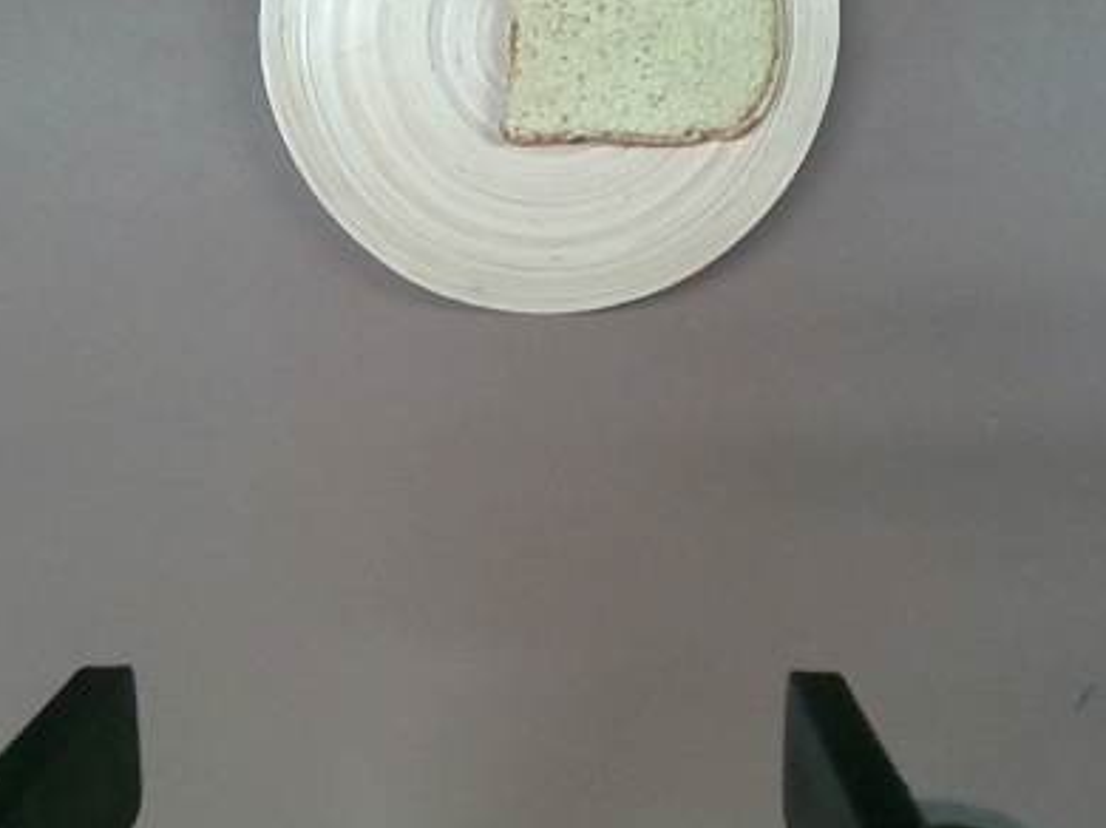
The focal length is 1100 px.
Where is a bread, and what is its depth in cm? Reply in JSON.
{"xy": [645, 32], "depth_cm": 57.7}
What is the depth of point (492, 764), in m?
0.666
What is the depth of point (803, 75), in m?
0.575
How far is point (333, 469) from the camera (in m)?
0.647
